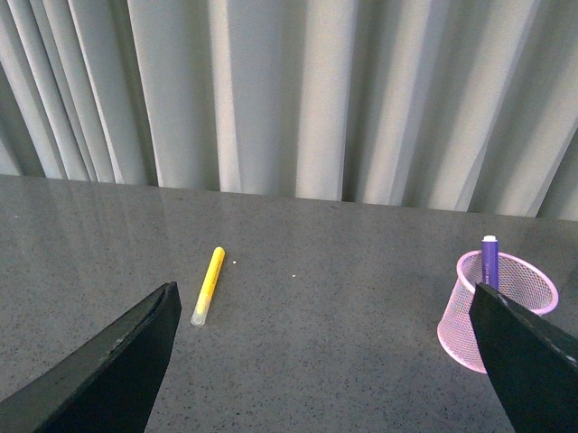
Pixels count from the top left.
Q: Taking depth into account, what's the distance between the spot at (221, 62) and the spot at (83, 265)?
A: ~35.8 cm
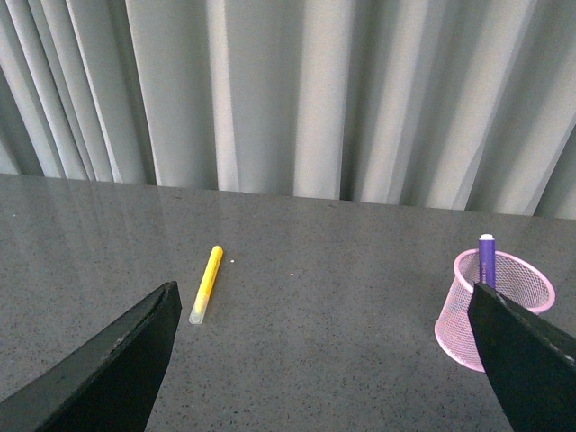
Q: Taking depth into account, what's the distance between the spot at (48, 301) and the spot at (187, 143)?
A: ~34.5 cm
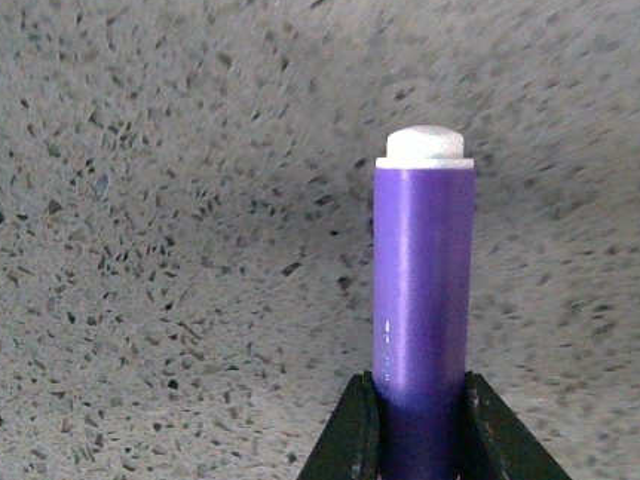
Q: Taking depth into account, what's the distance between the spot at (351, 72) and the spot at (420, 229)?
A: ~4.3 cm
